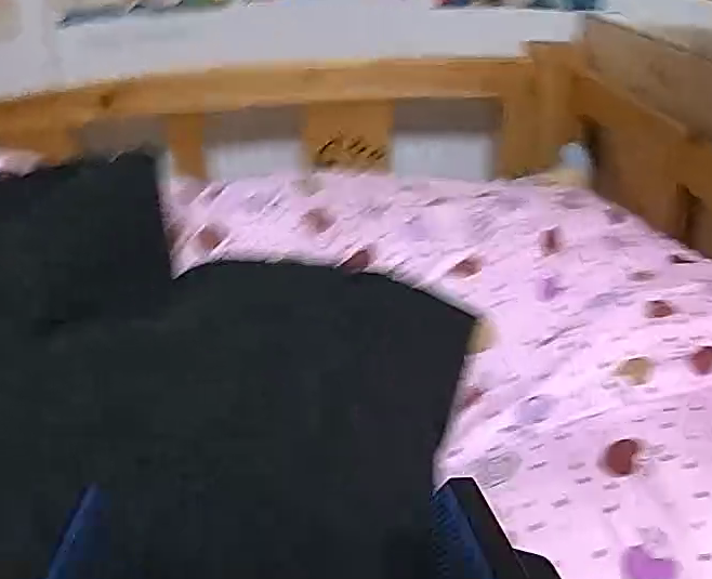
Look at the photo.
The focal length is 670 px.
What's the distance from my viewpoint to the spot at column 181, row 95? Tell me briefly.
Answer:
The estimated depth of the spot at column 181, row 95 from the camera is 33.1in.
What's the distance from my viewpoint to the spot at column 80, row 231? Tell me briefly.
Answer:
The estimated depth of the spot at column 80, row 231 from the camera is 12.6in.
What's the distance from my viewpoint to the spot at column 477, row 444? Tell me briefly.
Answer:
The estimated depth of the spot at column 477, row 444 from the camera is 10.8in.
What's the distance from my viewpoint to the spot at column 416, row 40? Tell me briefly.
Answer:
The estimated depth of the spot at column 416, row 40 from the camera is 34.7in.
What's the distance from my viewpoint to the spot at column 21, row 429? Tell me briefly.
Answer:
The estimated depth of the spot at column 21, row 429 from the camera is 8.9in.
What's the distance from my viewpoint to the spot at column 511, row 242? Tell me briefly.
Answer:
The estimated depth of the spot at column 511, row 242 from the camera is 15.2in.
